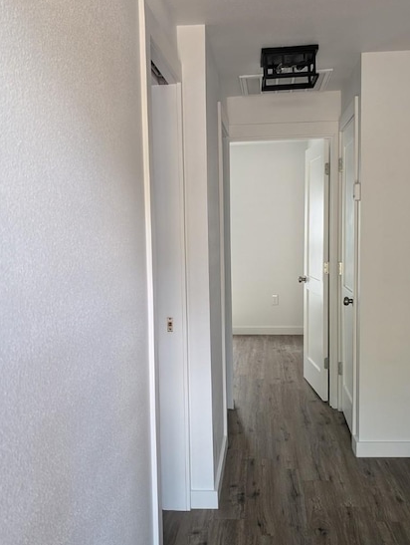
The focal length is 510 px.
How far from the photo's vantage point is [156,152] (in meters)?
2.47

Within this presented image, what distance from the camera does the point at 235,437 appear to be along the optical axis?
349 cm

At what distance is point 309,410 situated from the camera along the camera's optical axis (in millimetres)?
3942

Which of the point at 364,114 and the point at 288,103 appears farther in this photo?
the point at 288,103

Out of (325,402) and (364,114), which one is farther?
(325,402)

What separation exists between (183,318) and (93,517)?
54.1 inches

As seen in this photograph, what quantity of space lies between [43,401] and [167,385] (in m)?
1.65

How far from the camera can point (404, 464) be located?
3.03 m

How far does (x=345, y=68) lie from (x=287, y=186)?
10.9ft

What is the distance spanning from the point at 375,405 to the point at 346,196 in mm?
1430

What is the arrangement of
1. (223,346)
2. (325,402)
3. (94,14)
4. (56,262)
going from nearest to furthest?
1. (56,262)
2. (94,14)
3. (223,346)
4. (325,402)

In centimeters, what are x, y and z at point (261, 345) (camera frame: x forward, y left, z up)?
(612, -67, -87)

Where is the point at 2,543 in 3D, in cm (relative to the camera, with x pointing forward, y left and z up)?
(79, 32, -43)

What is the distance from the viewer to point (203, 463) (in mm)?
2570

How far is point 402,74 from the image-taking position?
9.85ft

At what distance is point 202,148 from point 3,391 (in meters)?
1.89

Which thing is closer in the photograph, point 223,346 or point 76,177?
point 76,177

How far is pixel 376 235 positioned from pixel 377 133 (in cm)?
60

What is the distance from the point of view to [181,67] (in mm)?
2482

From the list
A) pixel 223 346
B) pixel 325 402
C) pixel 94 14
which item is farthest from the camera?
pixel 325 402

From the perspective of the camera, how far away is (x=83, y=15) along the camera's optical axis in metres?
1.19

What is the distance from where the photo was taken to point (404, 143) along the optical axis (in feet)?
9.96

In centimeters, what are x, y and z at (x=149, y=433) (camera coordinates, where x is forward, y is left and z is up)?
(178, 19, -57)
